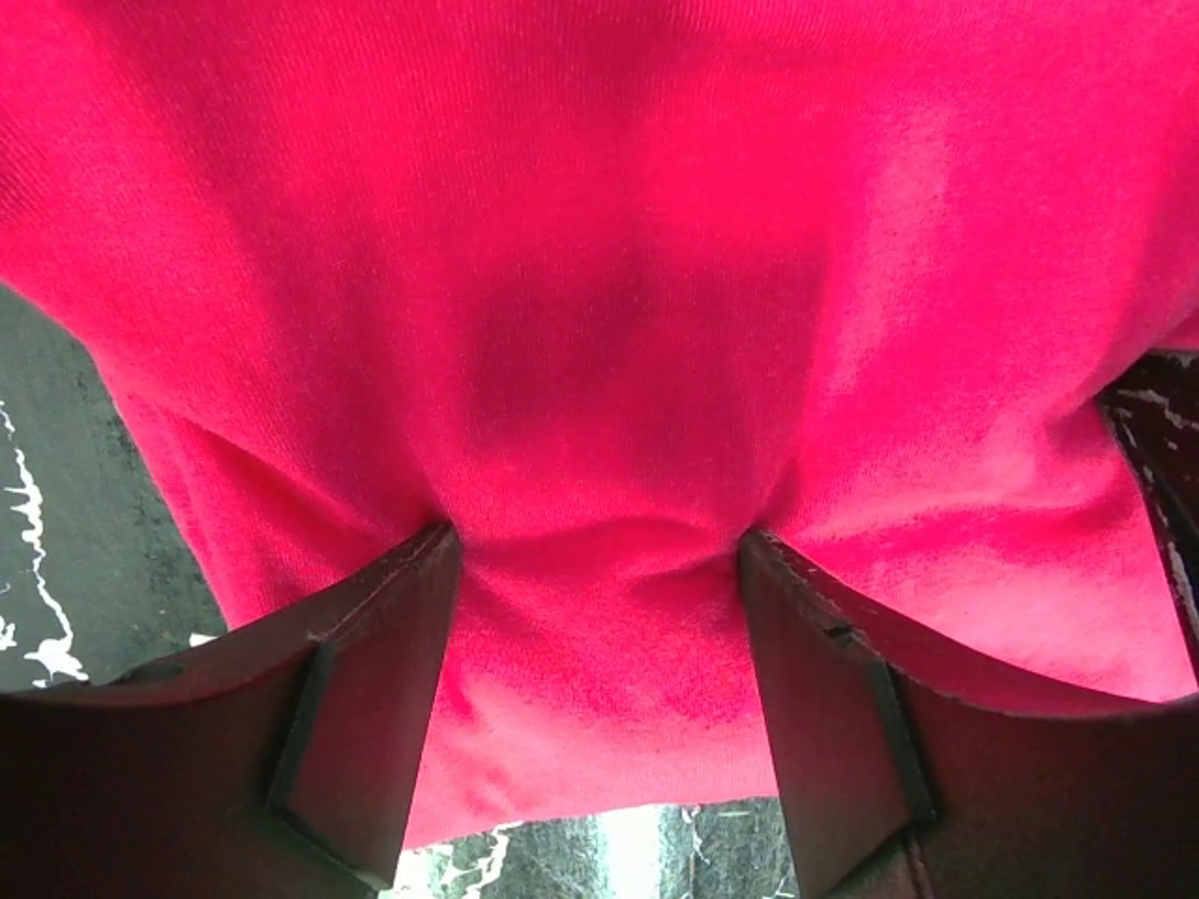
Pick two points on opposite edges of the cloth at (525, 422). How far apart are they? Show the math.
True size: about 19.0 cm
Endpoints: (128, 422), (1100, 422)
Apparent size = 1100 - 128 = 972 px
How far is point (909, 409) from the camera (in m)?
0.140
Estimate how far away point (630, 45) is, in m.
0.108
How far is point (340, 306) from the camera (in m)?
0.123
